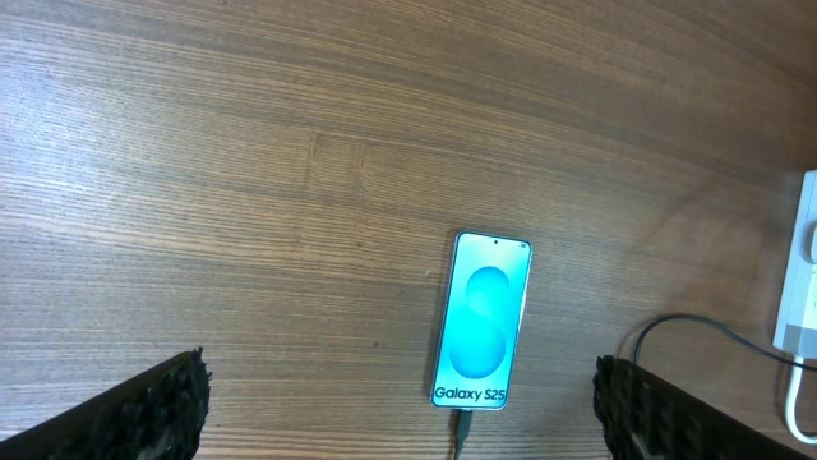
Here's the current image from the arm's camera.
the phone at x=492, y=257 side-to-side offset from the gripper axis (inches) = 3 right
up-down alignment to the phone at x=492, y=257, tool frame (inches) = 4 down
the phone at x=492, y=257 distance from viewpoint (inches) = 13
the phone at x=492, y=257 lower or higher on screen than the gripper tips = higher
